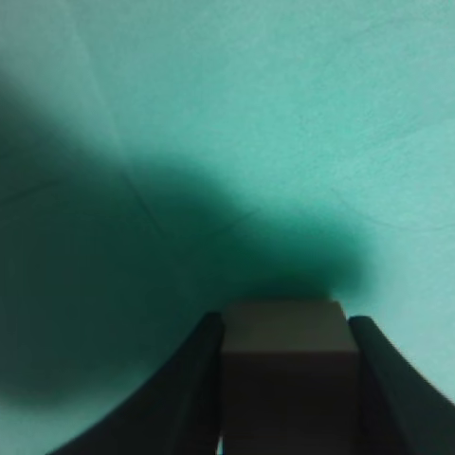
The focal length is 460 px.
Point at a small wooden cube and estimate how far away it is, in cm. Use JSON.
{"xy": [290, 353], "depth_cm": 10.2}
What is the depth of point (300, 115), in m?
0.129
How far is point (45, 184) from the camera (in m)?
0.126
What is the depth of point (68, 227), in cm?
12.8
